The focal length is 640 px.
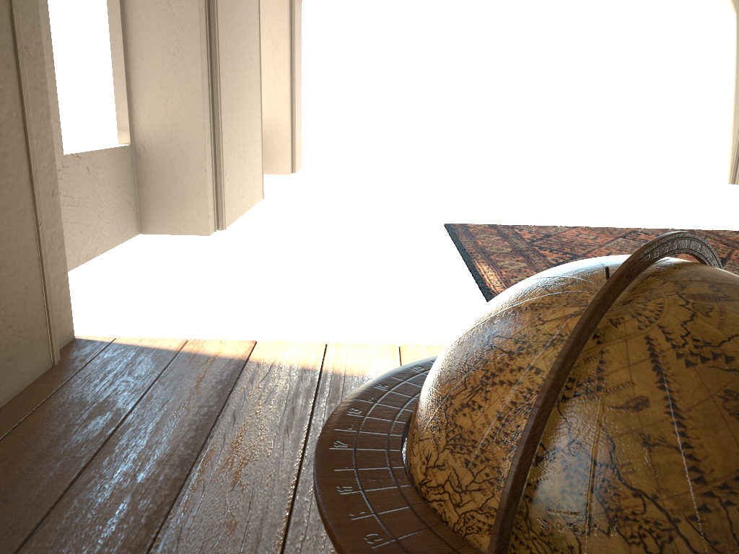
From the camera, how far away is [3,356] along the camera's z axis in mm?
3562

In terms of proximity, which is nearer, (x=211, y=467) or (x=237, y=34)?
(x=211, y=467)

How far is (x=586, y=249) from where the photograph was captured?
788 centimetres

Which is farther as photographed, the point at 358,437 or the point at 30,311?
the point at 30,311

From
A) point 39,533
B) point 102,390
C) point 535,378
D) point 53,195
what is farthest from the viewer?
point 53,195

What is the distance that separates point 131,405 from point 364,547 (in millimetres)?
2942

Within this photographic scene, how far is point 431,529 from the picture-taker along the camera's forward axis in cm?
105

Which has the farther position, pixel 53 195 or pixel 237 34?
pixel 237 34

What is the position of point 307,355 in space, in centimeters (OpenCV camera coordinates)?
(-43, 45, 440)

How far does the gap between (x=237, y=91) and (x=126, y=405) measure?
22.1 ft

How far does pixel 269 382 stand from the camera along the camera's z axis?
395cm

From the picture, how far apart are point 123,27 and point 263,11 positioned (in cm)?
798

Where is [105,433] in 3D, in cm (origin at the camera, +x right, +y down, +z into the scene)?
(-136, 74, 330)

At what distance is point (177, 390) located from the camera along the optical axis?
3.81m

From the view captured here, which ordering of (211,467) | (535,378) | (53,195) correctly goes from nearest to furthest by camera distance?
1. (535,378)
2. (211,467)
3. (53,195)

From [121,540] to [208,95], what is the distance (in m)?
6.62

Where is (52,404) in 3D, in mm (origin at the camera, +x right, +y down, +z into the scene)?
(-1785, 645, 3601)

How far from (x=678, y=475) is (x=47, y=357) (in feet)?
13.2

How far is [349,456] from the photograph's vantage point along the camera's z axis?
1.26m

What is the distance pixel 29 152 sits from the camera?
3.76 metres

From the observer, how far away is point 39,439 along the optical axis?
3223mm

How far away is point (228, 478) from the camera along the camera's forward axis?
293 centimetres

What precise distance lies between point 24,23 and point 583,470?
4.22 metres
